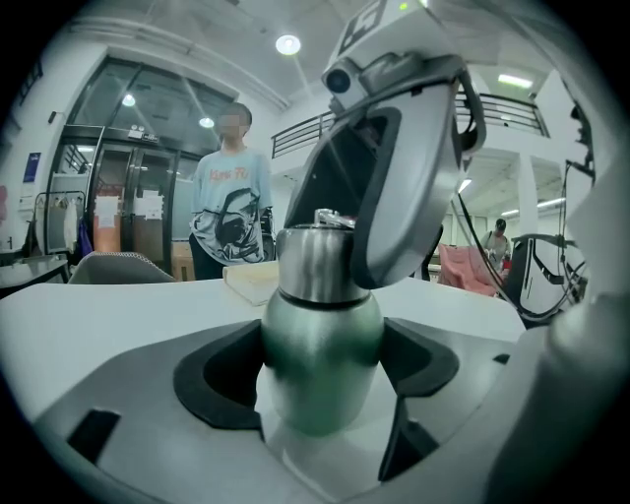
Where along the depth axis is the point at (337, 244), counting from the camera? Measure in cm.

about 6.3 cm

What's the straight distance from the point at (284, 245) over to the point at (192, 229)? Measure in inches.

about 30.4 in

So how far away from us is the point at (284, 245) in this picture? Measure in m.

about 0.072 m

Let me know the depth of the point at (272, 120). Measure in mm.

about 3320 mm

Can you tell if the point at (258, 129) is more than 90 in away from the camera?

yes

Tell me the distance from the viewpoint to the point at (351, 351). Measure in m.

about 0.064 m

